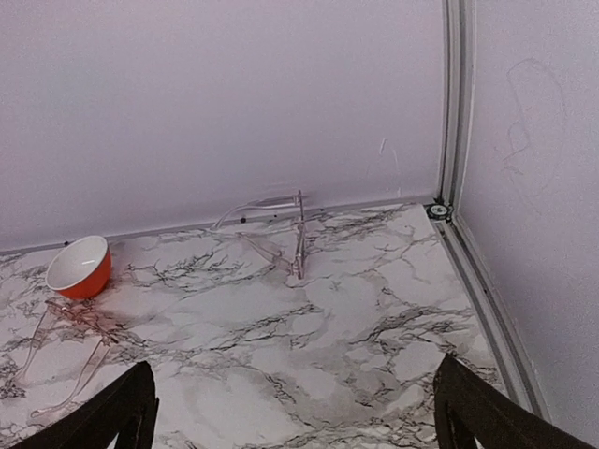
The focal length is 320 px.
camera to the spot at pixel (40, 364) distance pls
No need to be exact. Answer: 32cm
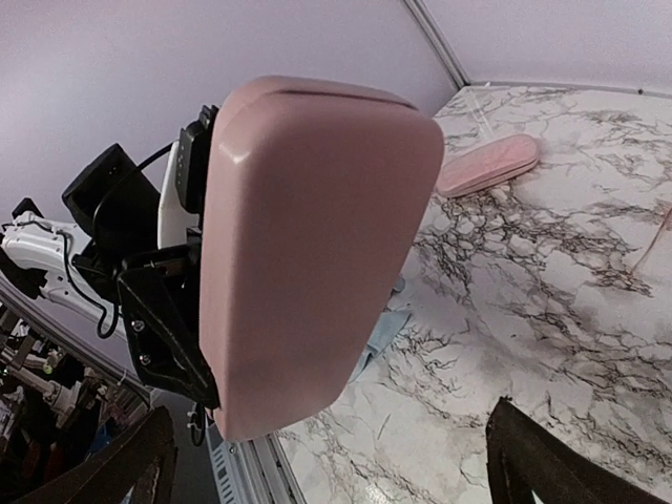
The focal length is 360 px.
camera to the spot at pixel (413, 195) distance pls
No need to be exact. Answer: 11cm
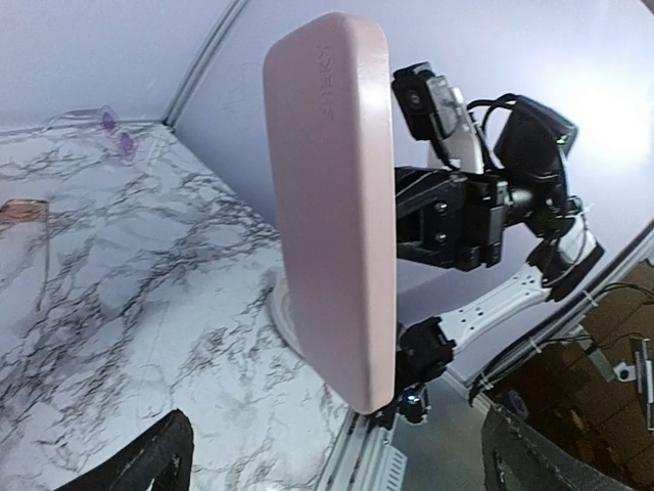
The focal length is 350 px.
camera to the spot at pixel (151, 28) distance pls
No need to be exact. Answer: 52cm
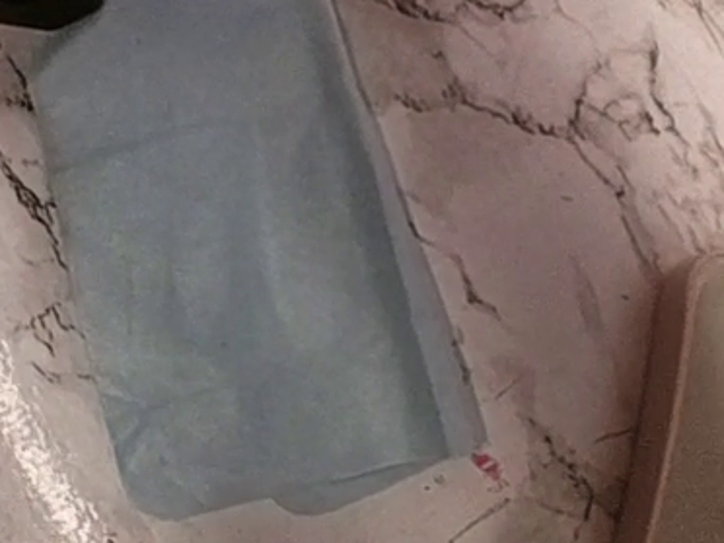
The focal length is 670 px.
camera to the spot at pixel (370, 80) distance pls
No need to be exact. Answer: 16cm
